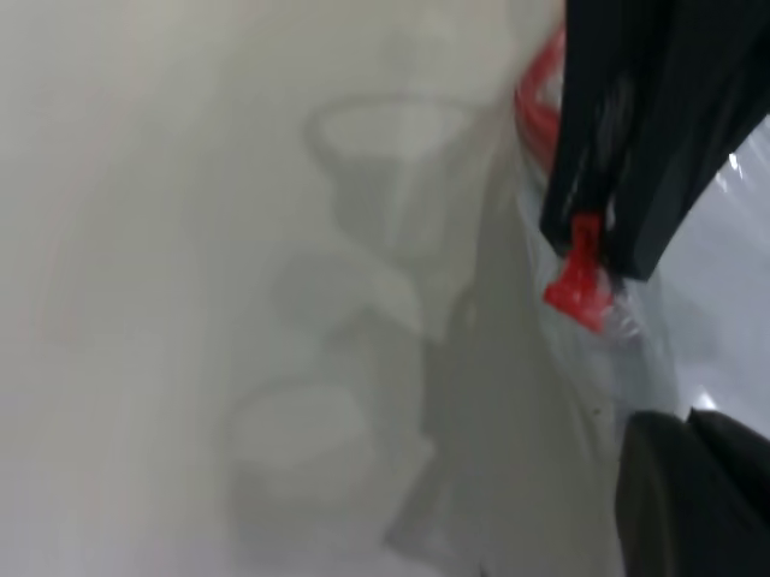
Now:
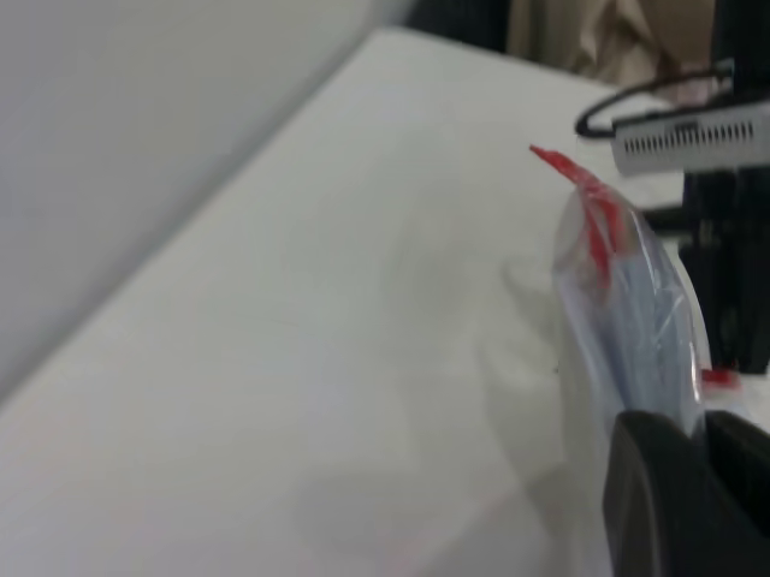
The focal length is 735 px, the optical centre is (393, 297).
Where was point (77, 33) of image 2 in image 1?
out of view
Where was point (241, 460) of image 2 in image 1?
[87, 228]
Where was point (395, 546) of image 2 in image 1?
[301, 298]
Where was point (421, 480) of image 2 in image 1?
[327, 217]
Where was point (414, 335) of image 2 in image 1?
[300, 45]
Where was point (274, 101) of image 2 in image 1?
out of view
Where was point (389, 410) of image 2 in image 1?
[277, 141]
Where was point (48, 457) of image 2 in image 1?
out of view
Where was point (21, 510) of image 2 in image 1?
out of view
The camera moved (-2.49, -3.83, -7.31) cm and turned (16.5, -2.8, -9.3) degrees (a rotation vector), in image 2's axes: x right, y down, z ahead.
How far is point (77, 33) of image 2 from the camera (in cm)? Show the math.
Same point in image 1: out of view, so can't triangulate
Depth ~ 37.8 cm
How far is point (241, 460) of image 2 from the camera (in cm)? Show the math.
Same point in image 1: (87, 228)
Lens distortion: small
With the camera's turn undone = (87, 228) rotated by (-16.5, 2.8, 9.3) degrees = (125, 394)
Parallax in x = 125 - 241 = -116 px
Pixels from centre = 125 - 393 = -268 px
Depth = (focal length * move right - pixels from centre * move ahead) / parallax = (735 * (-2.49) - (-268) * (-7.31)) / (-116) = (-1830.15 - 1959.08) / (-116) = -3789.23 / (-116) = 32.7 cm
